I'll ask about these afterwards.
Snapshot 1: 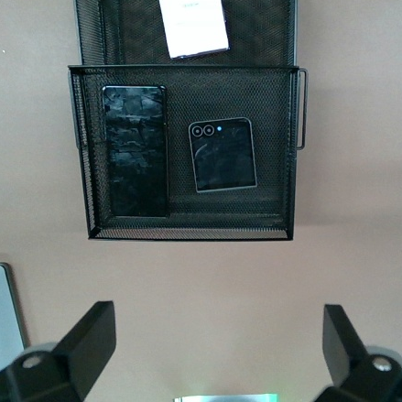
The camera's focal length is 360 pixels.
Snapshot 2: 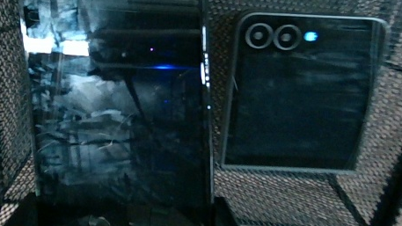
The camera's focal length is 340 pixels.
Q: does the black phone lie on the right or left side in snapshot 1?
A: left
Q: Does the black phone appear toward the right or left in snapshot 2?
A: right
